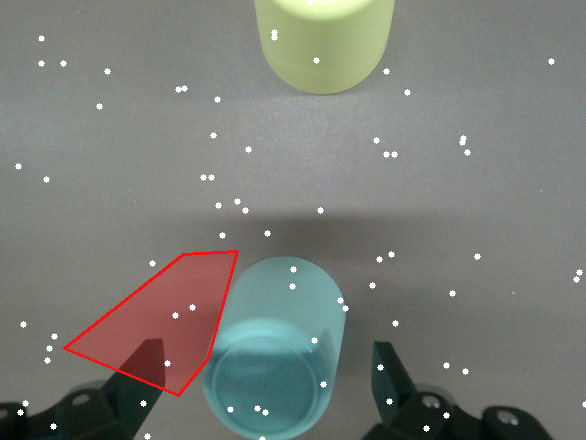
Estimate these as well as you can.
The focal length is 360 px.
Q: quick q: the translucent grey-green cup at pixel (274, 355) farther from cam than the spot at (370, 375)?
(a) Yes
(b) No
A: b
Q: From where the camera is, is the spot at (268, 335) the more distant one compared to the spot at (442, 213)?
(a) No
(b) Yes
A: a
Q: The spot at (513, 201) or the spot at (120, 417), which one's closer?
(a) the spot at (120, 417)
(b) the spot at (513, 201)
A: a
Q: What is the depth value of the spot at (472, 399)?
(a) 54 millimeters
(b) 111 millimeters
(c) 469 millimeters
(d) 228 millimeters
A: d
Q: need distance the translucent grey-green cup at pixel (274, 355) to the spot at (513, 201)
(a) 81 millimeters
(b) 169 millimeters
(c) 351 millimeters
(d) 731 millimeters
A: b
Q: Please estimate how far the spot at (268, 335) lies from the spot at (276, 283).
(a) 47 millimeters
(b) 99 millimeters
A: a
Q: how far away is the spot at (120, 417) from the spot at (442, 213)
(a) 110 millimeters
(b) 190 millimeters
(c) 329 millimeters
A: b
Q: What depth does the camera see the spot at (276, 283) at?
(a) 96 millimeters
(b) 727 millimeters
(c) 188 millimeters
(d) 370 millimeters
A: c
